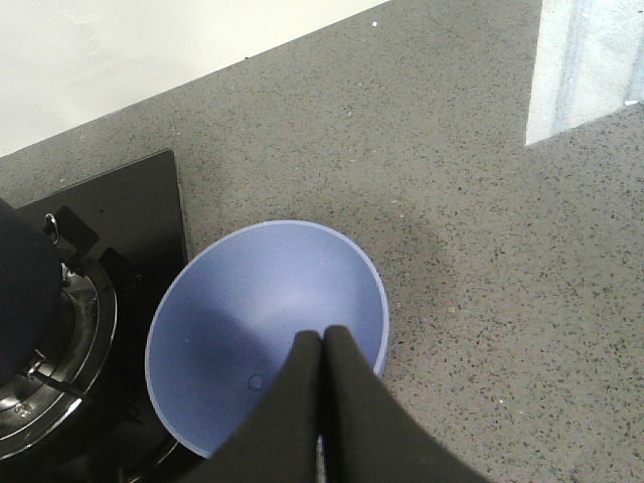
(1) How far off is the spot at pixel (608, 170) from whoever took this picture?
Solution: About 37.6 cm from the camera.
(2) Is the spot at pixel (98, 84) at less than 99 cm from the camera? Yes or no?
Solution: yes
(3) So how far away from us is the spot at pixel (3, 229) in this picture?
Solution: Looks like 31.4 cm.
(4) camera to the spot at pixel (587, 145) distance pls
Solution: About 39.4 cm from the camera.
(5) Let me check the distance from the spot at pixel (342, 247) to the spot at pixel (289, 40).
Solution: Looks like 34.9 cm.
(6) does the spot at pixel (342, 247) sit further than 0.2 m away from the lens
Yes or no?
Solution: yes
